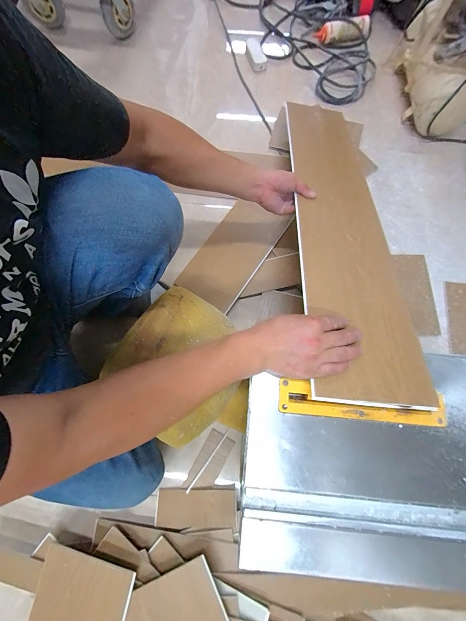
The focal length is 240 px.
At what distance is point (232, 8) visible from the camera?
41.32 inches

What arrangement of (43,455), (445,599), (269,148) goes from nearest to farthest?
(43,455)
(445,599)
(269,148)

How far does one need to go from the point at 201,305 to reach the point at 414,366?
364 millimetres

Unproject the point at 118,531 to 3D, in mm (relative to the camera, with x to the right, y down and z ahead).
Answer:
(-249, 483, 530)

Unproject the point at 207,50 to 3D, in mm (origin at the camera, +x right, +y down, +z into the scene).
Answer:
(-106, -1098, 1029)

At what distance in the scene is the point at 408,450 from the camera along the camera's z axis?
345 millimetres

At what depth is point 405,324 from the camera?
0.40m

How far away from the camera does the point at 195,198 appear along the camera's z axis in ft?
2.58

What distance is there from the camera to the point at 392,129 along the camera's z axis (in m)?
0.86

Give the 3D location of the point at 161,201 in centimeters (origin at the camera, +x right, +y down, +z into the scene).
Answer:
(-8.8, -13.3, 29.8)

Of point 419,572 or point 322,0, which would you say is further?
point 322,0

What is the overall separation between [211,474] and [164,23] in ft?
6.24

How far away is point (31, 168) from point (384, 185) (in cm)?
94.8

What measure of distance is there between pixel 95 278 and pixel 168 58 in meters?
1.41

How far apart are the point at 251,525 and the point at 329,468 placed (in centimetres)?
12.9

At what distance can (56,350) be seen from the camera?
40.1 cm

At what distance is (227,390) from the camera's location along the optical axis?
0.44m

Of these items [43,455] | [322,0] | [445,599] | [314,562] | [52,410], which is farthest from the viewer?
[322,0]

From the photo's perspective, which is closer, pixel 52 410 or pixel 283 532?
pixel 52 410

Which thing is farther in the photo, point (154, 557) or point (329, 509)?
point (154, 557)

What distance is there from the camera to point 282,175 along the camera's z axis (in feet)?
1.66

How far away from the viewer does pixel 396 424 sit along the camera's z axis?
1.158ft

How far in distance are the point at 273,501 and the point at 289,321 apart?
0.812ft
